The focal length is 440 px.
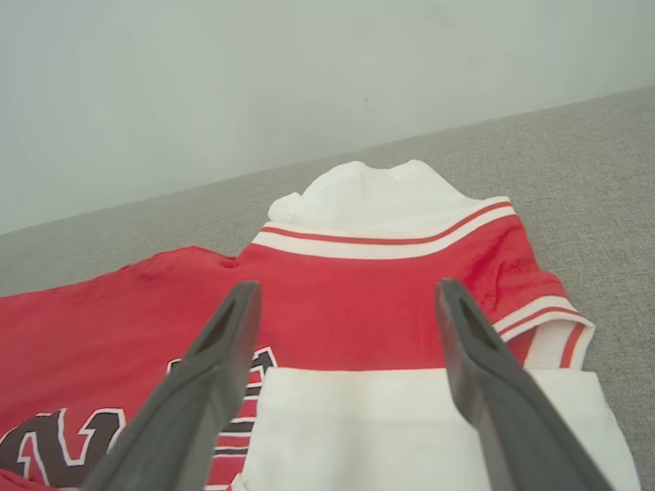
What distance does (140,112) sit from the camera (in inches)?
23.00

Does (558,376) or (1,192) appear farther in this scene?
(1,192)

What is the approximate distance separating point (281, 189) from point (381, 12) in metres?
0.241

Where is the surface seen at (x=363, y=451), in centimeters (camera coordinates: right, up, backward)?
(1.3, -7.4, -15.7)

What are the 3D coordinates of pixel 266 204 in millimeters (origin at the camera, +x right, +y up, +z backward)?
(-48, 32, -351)

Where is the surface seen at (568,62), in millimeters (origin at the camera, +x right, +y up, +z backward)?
(262, 200, -454)

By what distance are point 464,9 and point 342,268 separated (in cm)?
36.2

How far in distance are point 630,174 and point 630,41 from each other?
0.956ft

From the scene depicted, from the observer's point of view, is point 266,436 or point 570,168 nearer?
point 266,436

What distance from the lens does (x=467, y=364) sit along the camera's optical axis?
80 mm

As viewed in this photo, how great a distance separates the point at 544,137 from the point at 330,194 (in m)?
0.167

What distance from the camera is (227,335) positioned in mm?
89

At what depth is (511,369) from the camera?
77mm

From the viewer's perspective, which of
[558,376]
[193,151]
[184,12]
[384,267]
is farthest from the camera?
[193,151]

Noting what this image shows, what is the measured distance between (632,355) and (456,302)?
11.5 centimetres

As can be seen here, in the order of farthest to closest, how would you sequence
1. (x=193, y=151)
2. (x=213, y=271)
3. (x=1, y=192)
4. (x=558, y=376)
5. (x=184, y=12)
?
(x=1, y=192), (x=193, y=151), (x=184, y=12), (x=213, y=271), (x=558, y=376)

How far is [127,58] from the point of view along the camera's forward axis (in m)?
0.542

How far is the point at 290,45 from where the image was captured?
19.61 inches

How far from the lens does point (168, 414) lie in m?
0.073

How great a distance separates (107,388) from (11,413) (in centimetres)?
5.8

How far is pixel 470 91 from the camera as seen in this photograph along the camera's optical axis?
49.2cm

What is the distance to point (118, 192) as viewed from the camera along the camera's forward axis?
67.4 centimetres

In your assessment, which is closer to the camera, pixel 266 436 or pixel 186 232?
pixel 266 436
